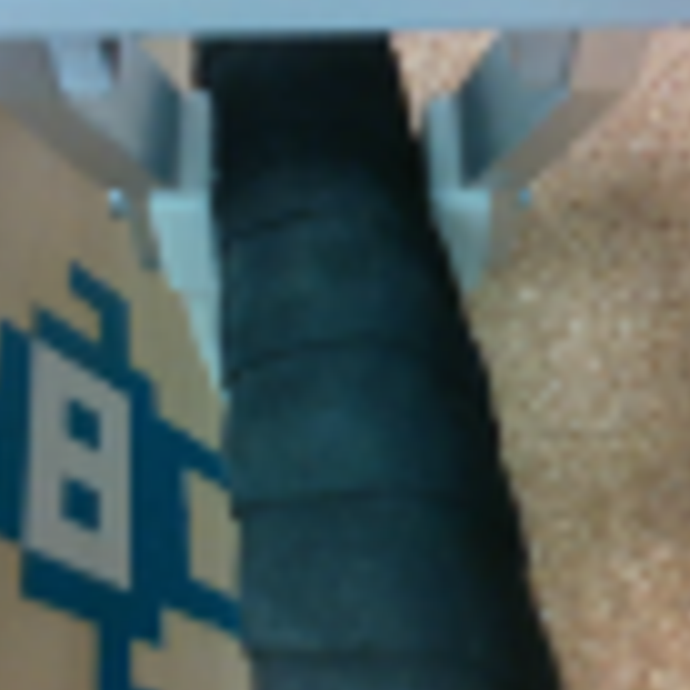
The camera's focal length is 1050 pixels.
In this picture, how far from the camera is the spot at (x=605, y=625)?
24cm
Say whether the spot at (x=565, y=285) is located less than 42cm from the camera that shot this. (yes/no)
yes
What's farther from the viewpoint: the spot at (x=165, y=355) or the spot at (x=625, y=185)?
the spot at (x=625, y=185)
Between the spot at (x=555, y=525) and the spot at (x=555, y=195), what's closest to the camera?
the spot at (x=555, y=525)
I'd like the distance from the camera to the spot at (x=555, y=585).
25cm
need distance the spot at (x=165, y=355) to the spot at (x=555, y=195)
17cm
